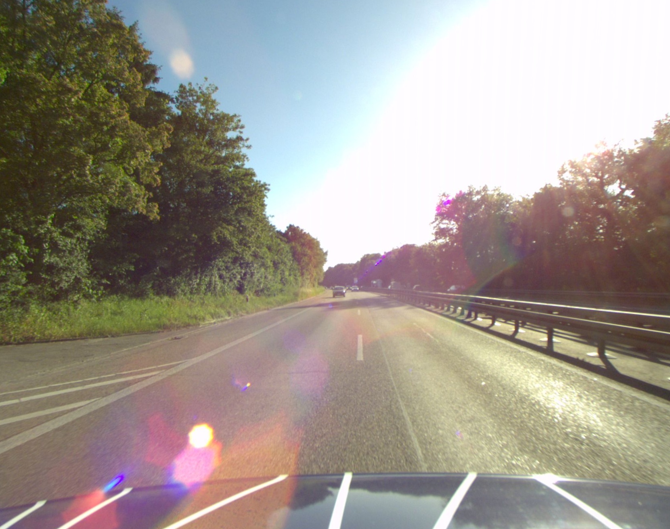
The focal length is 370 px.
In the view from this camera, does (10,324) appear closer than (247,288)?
Yes

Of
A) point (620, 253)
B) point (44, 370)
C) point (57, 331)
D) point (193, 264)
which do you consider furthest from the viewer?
point (620, 253)

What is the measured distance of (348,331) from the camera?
13.5m

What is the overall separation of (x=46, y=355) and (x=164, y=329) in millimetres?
4673

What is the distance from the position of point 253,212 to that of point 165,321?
9.98 metres

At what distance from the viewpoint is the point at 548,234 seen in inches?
1513

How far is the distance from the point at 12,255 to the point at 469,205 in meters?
58.6

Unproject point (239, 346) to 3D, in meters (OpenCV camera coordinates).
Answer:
(-2.84, 2.47, 10.96)

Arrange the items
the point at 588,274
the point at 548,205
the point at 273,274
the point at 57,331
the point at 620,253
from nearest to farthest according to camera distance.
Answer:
1. the point at 57,331
2. the point at 620,253
3. the point at 588,274
4. the point at 548,205
5. the point at 273,274

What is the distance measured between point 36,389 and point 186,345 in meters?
4.89

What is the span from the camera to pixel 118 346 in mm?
11580

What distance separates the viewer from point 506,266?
173ft

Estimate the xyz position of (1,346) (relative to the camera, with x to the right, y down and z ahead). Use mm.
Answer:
(-8973, 2222, 10127)

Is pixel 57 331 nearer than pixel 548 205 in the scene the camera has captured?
Yes

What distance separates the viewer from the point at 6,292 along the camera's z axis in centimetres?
1131

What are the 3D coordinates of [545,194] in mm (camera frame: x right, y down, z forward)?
(23341, -7647, 40397)

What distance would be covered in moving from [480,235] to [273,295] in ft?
143

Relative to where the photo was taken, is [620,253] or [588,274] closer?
[620,253]

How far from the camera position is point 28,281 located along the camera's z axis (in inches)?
494

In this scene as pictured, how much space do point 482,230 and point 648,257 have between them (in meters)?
36.9

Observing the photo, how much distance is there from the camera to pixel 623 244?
90.1 ft

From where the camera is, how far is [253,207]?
895 inches

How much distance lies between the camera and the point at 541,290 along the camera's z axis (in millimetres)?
37808
